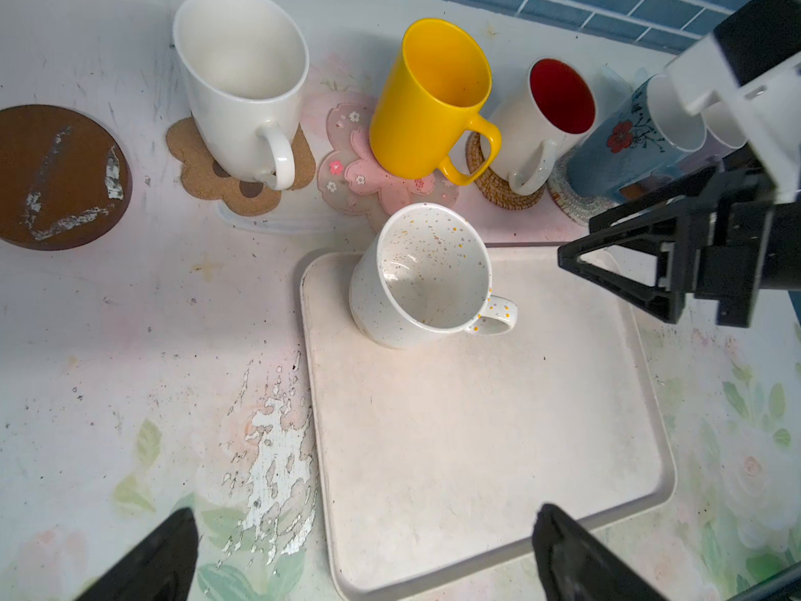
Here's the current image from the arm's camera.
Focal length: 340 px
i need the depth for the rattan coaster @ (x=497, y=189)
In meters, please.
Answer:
I'd estimate 0.392 m.
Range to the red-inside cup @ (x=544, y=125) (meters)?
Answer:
Roughly 0.320 m.
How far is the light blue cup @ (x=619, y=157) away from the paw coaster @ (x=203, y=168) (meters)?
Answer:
They're about 0.407 m apart.
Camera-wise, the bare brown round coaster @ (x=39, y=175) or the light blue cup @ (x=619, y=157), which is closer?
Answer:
The bare brown round coaster, by the look of it.
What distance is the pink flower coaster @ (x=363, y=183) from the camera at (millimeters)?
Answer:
The depth is 345 mm.
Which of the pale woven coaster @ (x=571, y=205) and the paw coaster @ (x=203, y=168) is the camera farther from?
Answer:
Looks like the pale woven coaster.
